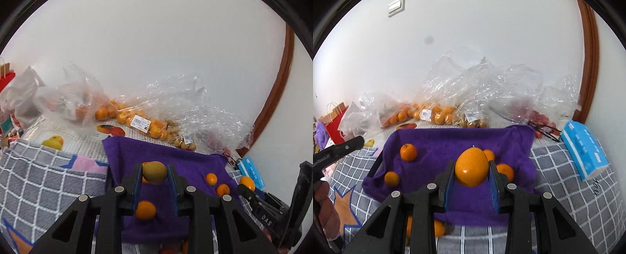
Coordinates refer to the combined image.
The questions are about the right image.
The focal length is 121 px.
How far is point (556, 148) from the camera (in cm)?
24.9
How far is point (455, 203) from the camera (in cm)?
18.1
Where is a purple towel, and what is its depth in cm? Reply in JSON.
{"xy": [450, 141], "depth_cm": 30.5}
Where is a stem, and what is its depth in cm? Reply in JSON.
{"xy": [405, 145], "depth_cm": 24.7}
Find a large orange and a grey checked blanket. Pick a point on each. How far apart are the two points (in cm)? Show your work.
Large orange: pixel (471, 167), depth: about 9.9 cm
Grey checked blanket: pixel (567, 175), depth: about 18.7 cm
Gap in the image plane: about 21.6 cm
Depth gap = 18.7 - 9.9 = 8.8 cm
Distance = sqrt(gap in the image plane^2 + depth gap^2) = sqrt(21.6^2 + 8.8^2) = 23.3 cm
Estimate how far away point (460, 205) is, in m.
0.18
